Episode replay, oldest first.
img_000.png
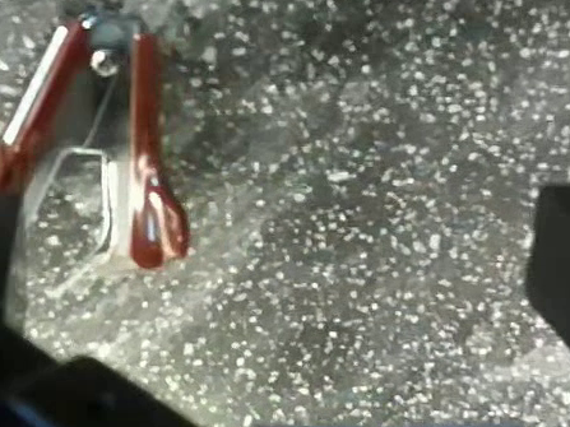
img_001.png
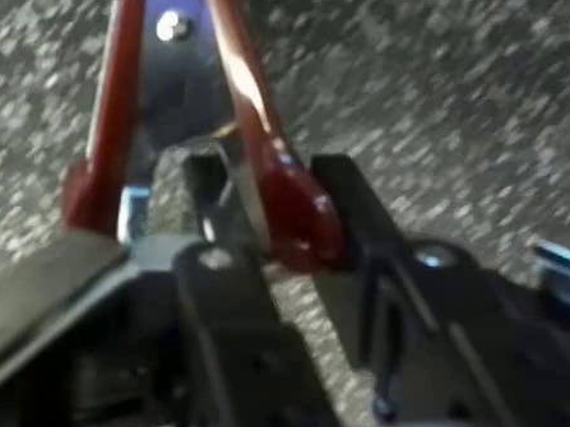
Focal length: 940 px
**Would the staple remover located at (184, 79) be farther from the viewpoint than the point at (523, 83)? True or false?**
False

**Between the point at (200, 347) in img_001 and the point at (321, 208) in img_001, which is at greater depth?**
Looks like the point at (321, 208) in img_001.

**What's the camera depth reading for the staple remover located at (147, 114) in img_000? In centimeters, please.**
Roughly 20.6 cm.

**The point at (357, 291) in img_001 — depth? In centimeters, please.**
Roughly 13.1 cm.

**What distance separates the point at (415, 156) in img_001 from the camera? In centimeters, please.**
That's 22.6 cm.

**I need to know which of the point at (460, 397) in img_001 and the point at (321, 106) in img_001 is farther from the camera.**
The point at (321, 106) in img_001 is the farther one.

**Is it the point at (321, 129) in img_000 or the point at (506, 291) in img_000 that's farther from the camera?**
I think the point at (506, 291) in img_000.

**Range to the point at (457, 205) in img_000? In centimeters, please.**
The camera is 26.1 cm from the point at (457, 205) in img_000.

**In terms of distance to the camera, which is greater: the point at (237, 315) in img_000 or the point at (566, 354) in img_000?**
Looks like the point at (566, 354) in img_000.

